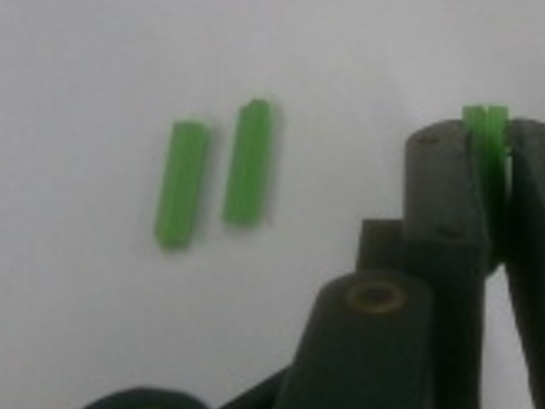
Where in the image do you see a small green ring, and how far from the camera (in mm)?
not in the image
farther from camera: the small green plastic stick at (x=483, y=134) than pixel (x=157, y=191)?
no
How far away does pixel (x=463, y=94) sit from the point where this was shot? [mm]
144 millimeters
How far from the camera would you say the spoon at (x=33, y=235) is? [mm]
not in the image
